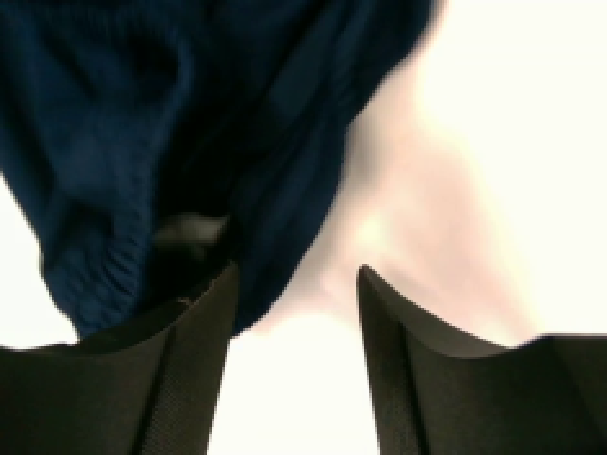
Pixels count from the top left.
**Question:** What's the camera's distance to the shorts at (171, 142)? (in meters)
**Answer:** Approximately 0.154 m.

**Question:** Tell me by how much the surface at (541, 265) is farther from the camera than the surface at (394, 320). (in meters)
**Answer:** 0.097 m, approximately.

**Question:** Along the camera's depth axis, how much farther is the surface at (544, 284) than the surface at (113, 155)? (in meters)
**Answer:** About 0.028 m.

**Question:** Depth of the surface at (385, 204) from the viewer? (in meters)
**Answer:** Looks like 0.187 m.

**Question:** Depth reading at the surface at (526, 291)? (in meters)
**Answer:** The camera is 0.189 m from the surface at (526, 291).

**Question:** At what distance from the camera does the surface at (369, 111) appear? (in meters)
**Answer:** I'd estimate 0.175 m.

